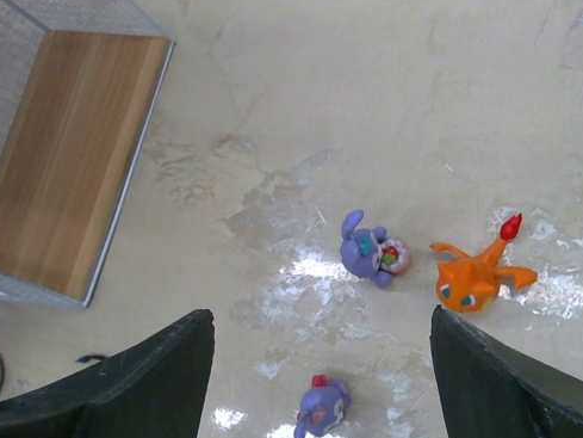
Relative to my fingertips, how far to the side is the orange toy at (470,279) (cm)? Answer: Just about 9.5 cm right.
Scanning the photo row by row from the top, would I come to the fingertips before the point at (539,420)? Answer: Yes.
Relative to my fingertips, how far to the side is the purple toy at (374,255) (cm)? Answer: Just about 3.8 cm right.
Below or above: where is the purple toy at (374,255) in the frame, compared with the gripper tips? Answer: The purple toy at (374,255) appears above the gripper tips in the frame.
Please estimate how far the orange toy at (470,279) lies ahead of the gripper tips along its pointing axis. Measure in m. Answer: Still 0.102 m.
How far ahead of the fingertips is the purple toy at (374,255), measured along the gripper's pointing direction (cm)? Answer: 14.1 cm more.
